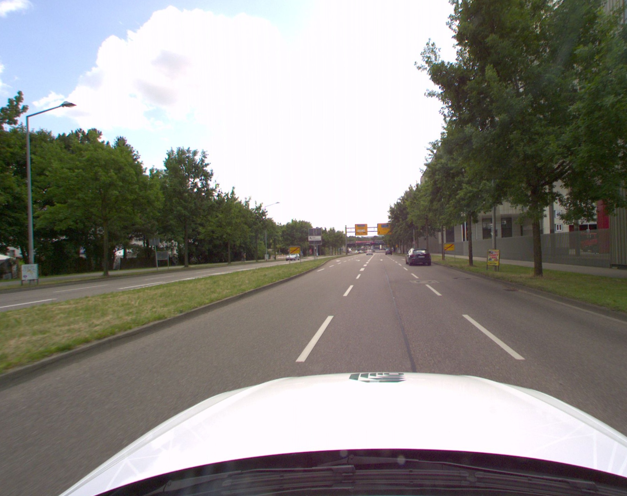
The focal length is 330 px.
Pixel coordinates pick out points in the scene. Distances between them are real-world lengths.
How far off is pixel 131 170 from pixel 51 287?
893 centimetres

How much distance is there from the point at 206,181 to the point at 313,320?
33.1m

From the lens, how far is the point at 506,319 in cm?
627

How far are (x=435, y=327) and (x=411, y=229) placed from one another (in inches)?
2193

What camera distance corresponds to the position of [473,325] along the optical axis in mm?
6036

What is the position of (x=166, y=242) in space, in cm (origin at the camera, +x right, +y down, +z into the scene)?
(-1907, -75, 4898)

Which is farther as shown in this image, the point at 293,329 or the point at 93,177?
the point at 93,177

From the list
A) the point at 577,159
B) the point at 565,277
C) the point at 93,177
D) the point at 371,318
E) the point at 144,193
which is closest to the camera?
the point at 371,318

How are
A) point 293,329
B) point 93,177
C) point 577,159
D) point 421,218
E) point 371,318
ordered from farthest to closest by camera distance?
point 421,218 > point 93,177 > point 577,159 > point 371,318 > point 293,329

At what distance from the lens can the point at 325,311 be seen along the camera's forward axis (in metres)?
7.96

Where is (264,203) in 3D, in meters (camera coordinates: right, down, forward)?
(-7.50, -7.18, 56.21)

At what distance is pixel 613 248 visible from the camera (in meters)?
15.8

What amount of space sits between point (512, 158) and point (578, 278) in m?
6.30

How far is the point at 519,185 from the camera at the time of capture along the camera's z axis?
38.0ft

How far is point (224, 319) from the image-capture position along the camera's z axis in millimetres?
7691

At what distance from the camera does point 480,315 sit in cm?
669

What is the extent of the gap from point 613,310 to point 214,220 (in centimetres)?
4238

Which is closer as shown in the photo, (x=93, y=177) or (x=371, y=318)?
(x=371, y=318)

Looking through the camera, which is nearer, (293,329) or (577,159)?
(293,329)

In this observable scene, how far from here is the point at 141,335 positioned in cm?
643

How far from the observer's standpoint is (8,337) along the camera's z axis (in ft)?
19.2

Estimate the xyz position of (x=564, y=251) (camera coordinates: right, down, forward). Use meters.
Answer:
(17.62, 0.27, 20.69)

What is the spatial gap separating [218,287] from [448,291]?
7.67m
